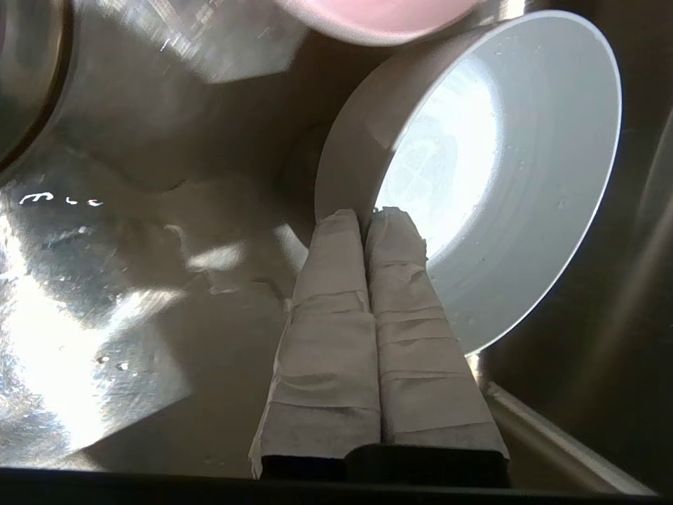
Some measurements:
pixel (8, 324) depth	142 millimeters
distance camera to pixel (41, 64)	123 millimeters
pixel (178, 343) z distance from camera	177 millimeters
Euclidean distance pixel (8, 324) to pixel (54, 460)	58 millimeters
